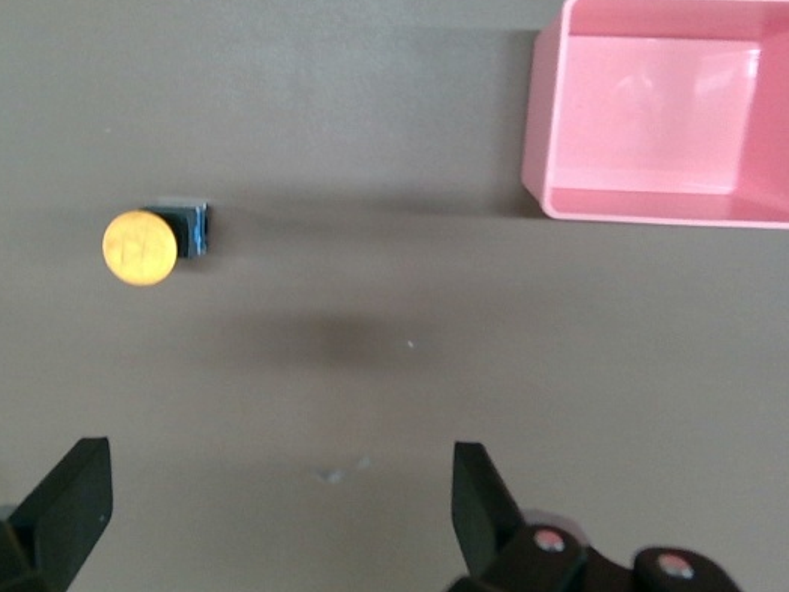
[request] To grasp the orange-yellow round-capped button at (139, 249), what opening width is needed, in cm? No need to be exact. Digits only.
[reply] 4
